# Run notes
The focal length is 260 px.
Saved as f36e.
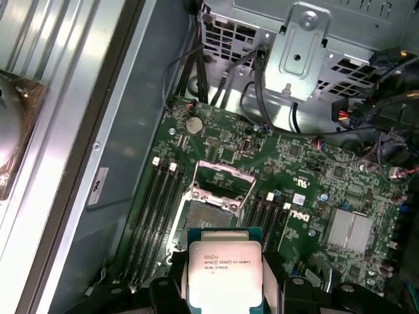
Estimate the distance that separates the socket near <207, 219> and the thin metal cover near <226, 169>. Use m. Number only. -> 0.063
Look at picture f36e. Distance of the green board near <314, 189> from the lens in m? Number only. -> 0.307
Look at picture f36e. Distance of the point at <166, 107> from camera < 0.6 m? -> Yes.
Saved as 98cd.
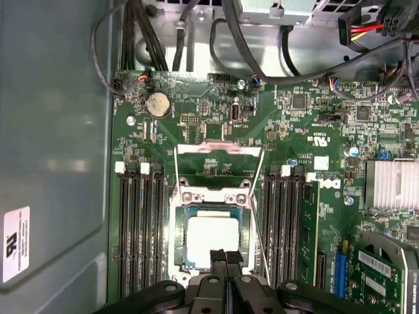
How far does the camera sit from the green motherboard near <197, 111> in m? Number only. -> 0.226
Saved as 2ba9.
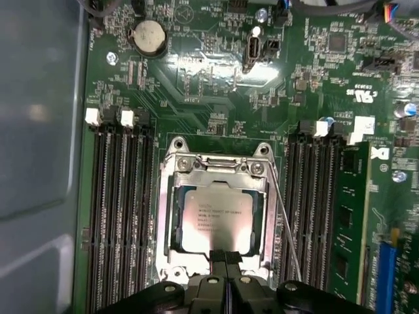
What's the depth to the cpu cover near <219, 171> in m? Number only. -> 0.162
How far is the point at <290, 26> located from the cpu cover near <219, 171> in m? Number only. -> 0.107
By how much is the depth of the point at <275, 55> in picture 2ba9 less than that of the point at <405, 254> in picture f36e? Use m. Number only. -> 0.118
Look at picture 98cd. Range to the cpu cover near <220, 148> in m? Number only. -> 0.226
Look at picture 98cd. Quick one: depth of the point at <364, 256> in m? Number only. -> 0.195
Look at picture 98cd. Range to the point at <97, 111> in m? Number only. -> 0.201
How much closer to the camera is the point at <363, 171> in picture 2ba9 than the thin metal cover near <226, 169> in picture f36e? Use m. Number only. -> 0.166
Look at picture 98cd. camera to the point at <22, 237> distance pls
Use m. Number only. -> 0.120
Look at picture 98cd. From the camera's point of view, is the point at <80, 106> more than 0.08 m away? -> Yes.
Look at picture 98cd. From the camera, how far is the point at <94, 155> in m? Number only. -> 0.200
